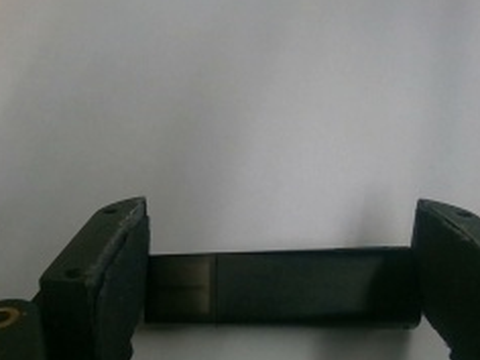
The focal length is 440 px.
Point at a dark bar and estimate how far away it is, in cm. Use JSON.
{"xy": [348, 287], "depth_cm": 8.5}
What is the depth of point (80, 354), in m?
0.066
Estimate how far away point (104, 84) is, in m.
0.133
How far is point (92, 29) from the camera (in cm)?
14.2
